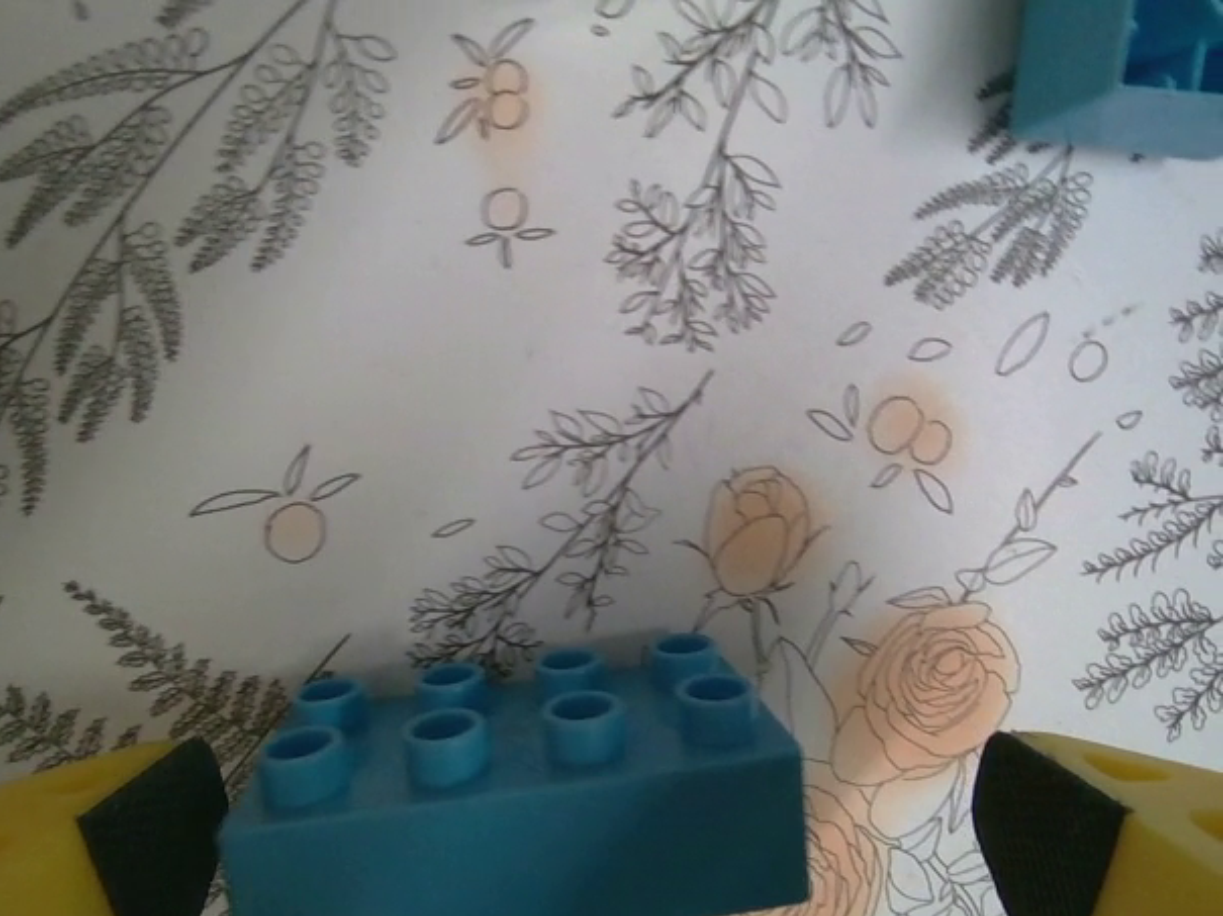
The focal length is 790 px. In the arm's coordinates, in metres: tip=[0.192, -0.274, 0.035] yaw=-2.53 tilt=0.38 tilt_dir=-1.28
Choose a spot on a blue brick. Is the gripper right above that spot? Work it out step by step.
Blue brick: at (518, 811)
Going straight down, the gripper lands at: (598, 774)
Error right in the image ≈ -0.010 m
Error up in the image ≈ 0.001 m
Image right, in the arm's axes = (cos(yaw), sin(yaw)) = (cos(-2.53), sin(-2.53)) = (-0.819, -0.574)
Image up, in the arm's axes = (-sin(yaw), cos(yaw)) = (0.574, -0.819)
Move = error right * image right + error up * image up = -0.010 * (-0.819, -0.574) + 0.001 * (0.574, -0.819) = (0.009, 0.005) m
Target = tip + move = (0.192, -0.274) + (0.009, 0.005) = (0.201, -0.269) m
Distance to move = sqrt(0.009^2 + 0.005^2) = 0.010 m
Lined up (within 0.02 m)? 0.010 < 0.02, so yes
